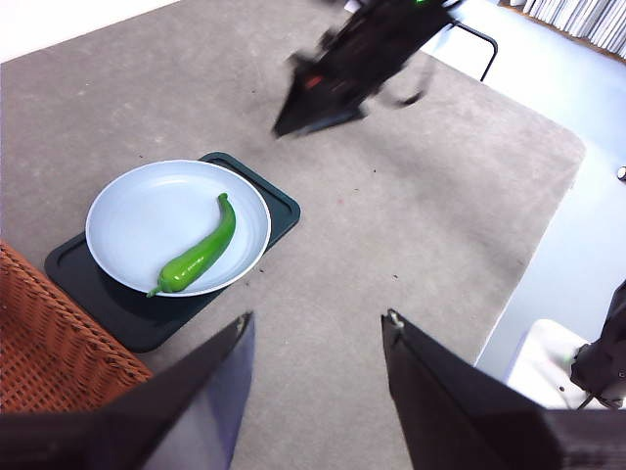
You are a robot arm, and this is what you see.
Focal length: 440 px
**Does moving the glossy green pepper at (188, 266) to the image centre require decreasing its x-coordinate?**
no

**Which side border of the image, right or left, has less space between it and the wicker basket at (62, 364)?**
left

